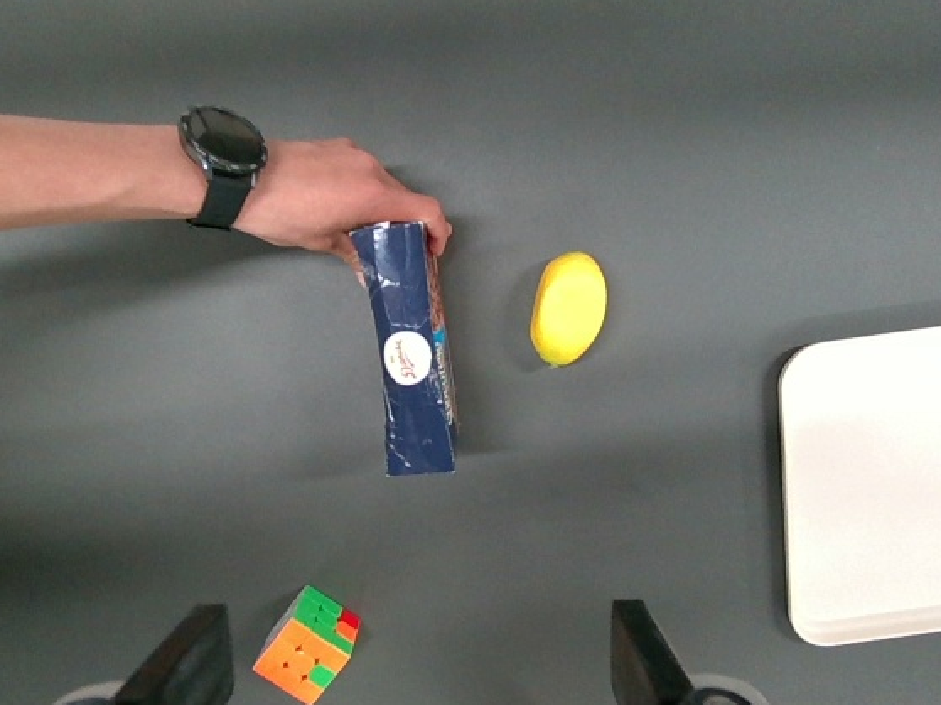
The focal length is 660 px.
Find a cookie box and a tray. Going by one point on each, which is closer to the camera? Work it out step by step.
Cookie box: pixel (408, 353), depth ≈ 42.6 cm
Tray: pixel (897, 486), depth ≈ 54.6 cm
Depths: 42.6 < 54.6
Closer: cookie box
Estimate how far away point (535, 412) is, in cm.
53.8
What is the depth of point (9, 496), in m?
0.54
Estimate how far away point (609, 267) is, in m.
0.52
